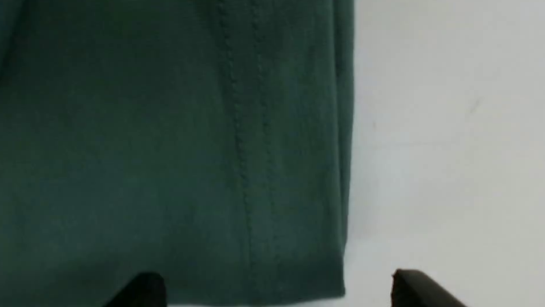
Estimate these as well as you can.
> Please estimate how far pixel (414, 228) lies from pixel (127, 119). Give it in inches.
roughly 3.3 in
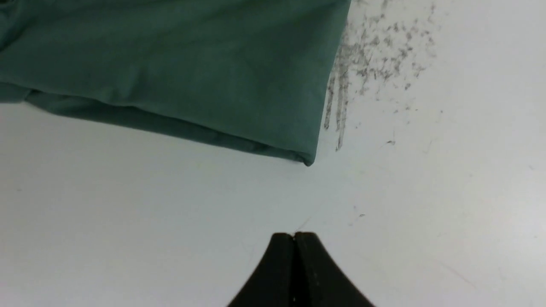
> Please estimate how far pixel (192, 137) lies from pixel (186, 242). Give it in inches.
roughly 3.8 in
